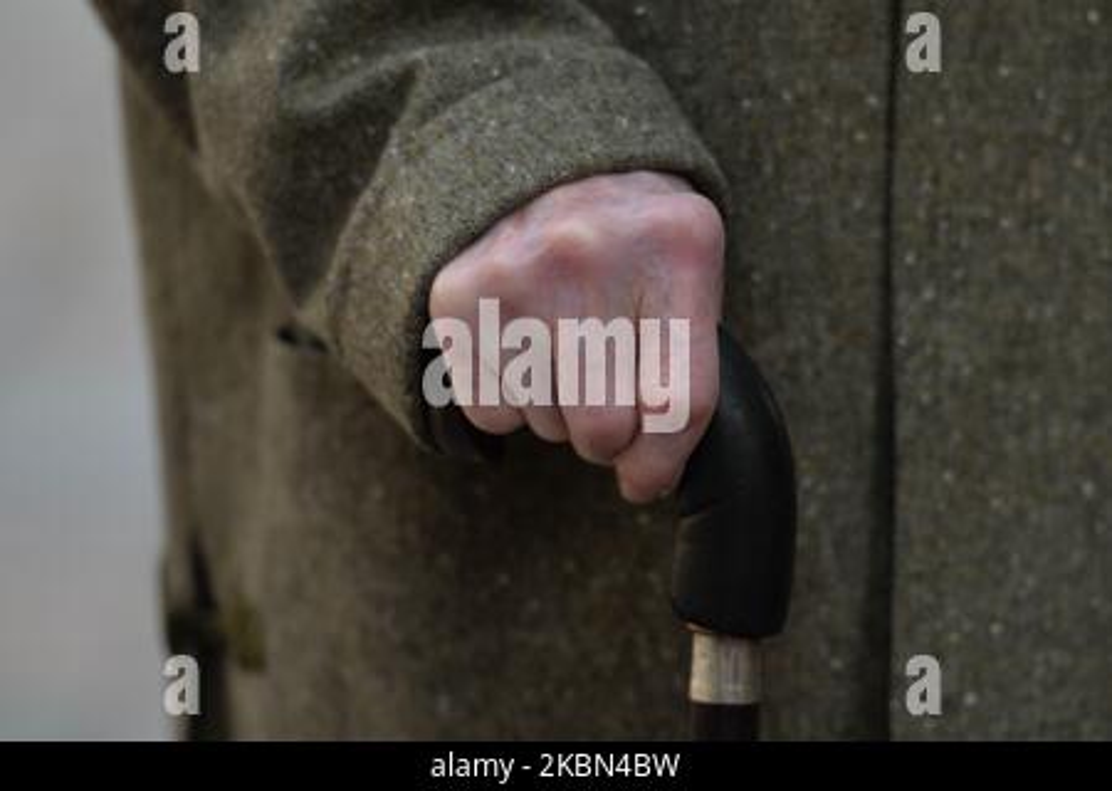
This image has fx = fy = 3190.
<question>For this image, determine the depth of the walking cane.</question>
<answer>Approximately 96.2 cm.</answer>
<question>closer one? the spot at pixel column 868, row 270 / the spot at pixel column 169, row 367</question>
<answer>The spot at pixel column 868, row 270.</answer>
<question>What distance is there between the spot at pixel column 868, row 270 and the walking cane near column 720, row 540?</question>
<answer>Approximately 12.9 cm.</answer>
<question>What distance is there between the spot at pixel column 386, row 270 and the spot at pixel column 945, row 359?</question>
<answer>Approximately 19.3 cm.</answer>
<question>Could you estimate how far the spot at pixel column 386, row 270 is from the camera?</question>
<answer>Approximately 97.5 cm.</answer>
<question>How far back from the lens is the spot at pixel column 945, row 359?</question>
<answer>Approximately 104.2 cm.</answer>
